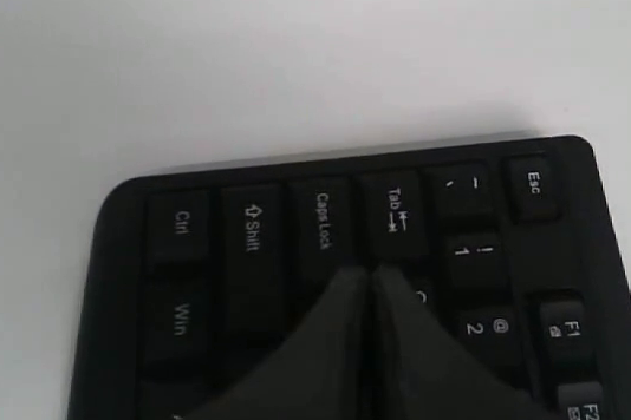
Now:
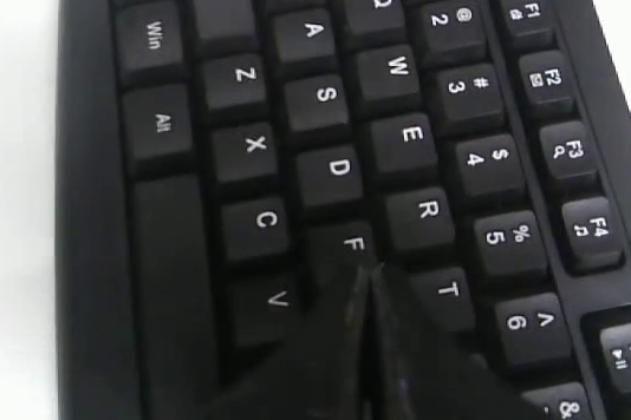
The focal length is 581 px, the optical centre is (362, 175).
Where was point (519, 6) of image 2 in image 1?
[558, 320]
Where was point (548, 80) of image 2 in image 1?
[587, 413]
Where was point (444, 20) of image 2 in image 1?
[480, 329]
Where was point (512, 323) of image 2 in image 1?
out of view
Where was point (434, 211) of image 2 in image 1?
out of view
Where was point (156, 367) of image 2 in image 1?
out of view
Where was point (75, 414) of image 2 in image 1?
out of view
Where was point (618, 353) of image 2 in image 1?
out of view
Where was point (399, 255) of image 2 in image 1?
out of view
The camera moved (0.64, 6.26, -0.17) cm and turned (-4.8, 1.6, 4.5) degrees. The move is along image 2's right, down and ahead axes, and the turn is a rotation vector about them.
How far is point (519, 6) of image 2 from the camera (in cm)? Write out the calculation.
Same point in image 1: (558, 320)
Lens distortion: small
With the camera's turn undone = (558, 320) rotated by (4.8, -1.6, -4.5) degrees = (546, 254)
Disparity in y = 254 - 6 = 248 px
Pixels from centre = 254 - 175 = 79 px
Depth = (focal length * move down - pixels from centre * move ahead) / disparity = (581 * 6.26 - 79 * (-0.17)) / 248 = (3637.06 - (-13.43)) / 248 = 3650.49 / 248 = 14.7 cm
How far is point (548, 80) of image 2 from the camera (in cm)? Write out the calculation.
Same point in image 1: (587, 413)
Lens distortion: small
With the camera's turn undone = (587, 413) rotated by (4.8, -1.6, -4.5) degrees = (578, 339)
Disparity in y = 339 - 80 = 259 px
Pixels from centre = 339 - 175 = 164 px
Depth = (focal length * move down - pixels from centre * move ahead) / disparity = (581 * 6.26 - 164 * (-0.17)) / 259 = (3637.06 - (-27.88)) / 259 = 3664.94 / 259 = 14.2 cm
